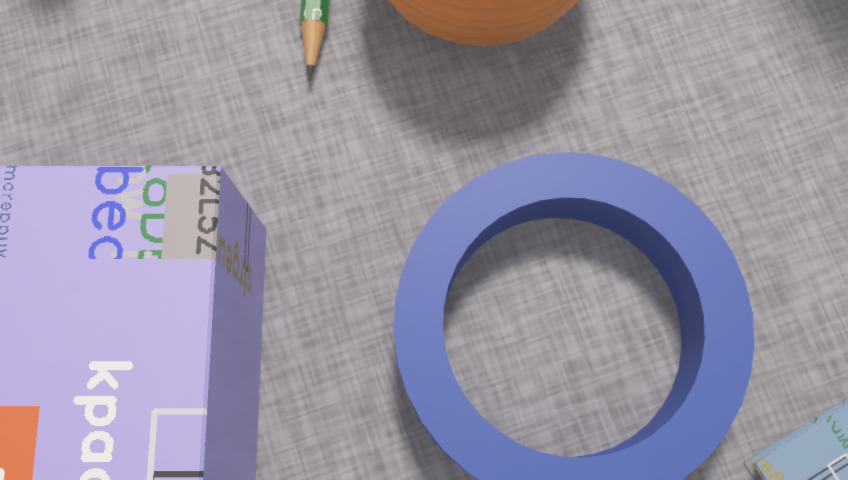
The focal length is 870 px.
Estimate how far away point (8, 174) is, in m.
0.219
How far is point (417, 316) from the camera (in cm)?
25.3
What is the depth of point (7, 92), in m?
0.295
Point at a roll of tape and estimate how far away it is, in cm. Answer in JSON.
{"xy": [651, 230], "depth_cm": 26.2}
